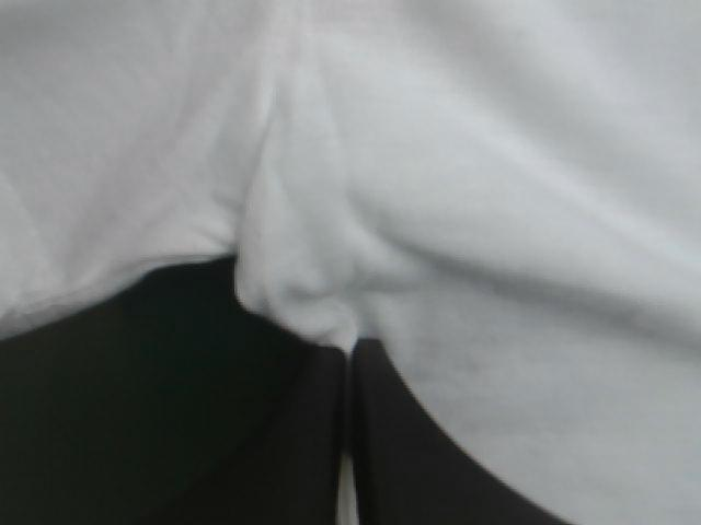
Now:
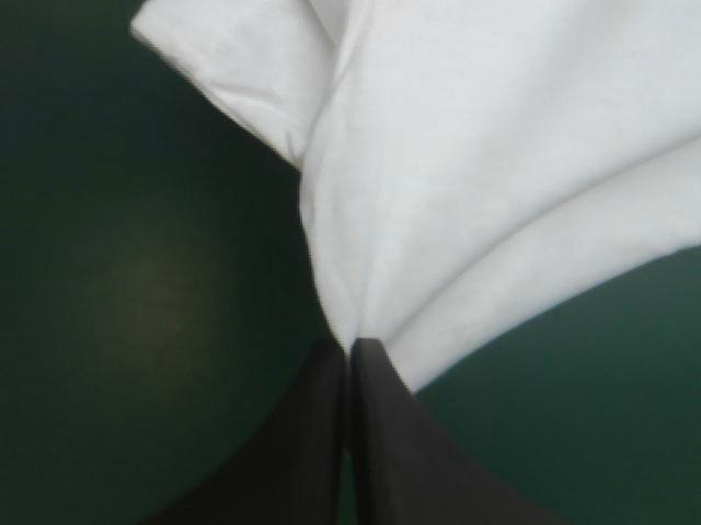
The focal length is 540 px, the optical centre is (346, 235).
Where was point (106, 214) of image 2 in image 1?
out of view
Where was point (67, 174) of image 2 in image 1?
out of view
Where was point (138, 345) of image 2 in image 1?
out of view
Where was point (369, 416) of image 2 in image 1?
on the gripper
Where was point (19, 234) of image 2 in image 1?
out of view
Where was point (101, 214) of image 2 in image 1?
out of view
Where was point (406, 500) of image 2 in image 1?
on the gripper
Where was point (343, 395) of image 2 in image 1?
on the gripper
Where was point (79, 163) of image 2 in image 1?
out of view
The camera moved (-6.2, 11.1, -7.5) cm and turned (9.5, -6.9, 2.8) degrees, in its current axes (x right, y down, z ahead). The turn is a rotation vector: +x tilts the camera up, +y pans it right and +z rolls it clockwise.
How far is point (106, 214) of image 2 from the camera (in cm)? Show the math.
Match in image 1: out of view, so can't triangulate
Estimated depth ~ 21.3 cm
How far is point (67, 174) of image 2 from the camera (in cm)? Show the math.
Match in image 1: out of view, so can't triangulate
Estimated depth ~ 21.3 cm
